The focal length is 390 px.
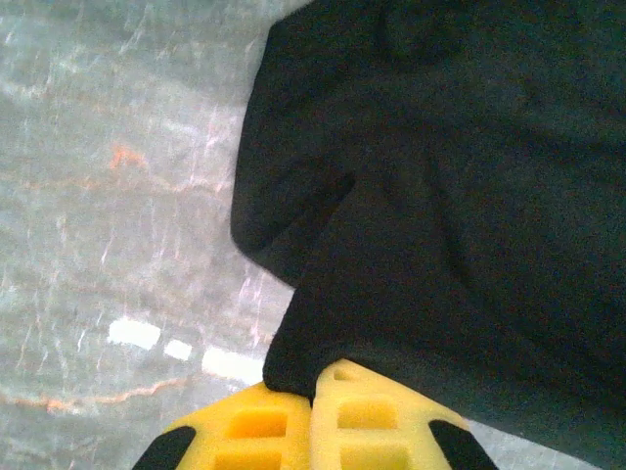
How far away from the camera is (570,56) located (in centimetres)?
22.0

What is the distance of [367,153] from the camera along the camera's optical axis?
21.6 cm

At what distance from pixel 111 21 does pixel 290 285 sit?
0.166 metres

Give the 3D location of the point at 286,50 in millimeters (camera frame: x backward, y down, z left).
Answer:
(-200, -97, 12)

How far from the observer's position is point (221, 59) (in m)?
0.200

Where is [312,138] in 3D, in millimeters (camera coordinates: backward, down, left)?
(-203, -51, -2)

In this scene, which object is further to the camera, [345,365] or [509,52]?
[509,52]

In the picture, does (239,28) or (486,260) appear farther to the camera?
(486,260)

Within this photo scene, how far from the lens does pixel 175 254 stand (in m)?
0.214

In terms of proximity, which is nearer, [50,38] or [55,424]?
[50,38]

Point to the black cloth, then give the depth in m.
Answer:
[440, 195], 0.226 m

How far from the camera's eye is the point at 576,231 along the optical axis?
23.6cm

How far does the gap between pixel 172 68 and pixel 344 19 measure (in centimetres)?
9.3

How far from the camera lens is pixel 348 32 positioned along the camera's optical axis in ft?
0.662

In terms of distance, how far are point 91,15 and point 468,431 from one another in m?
0.232

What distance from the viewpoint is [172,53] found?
19.6 centimetres

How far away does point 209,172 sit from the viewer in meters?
0.209

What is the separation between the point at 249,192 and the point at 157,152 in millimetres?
53
